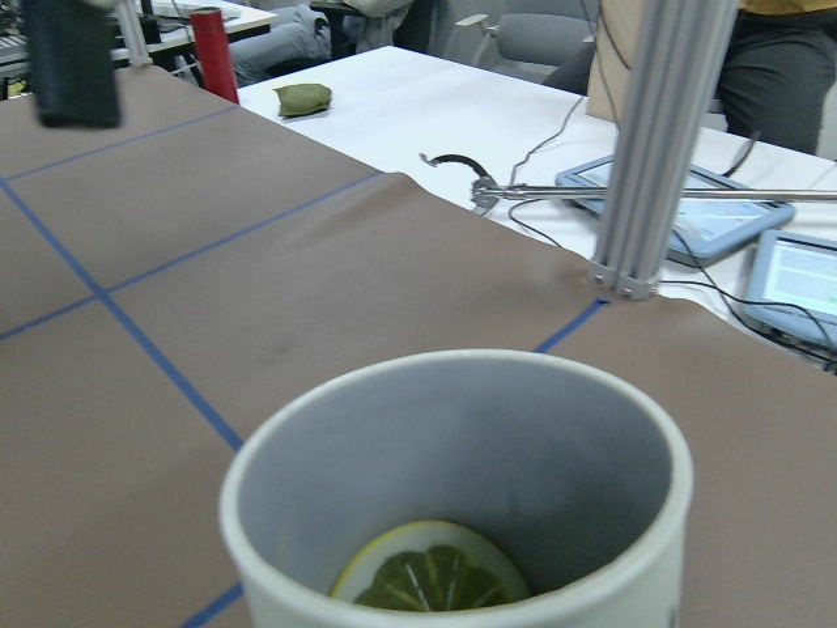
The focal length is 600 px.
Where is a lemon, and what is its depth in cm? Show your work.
Pixel: (423, 565)
Endpoints: (348, 566), (514, 566)
Size in the image = 514 - 348 = 166 px
Real size ≈ 6.4 cm
Depth = focal length × real size / size in the image = 600 × 6.4 / 166 = 23.1 cm
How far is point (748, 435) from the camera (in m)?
0.468
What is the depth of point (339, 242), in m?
0.716
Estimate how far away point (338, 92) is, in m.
1.431
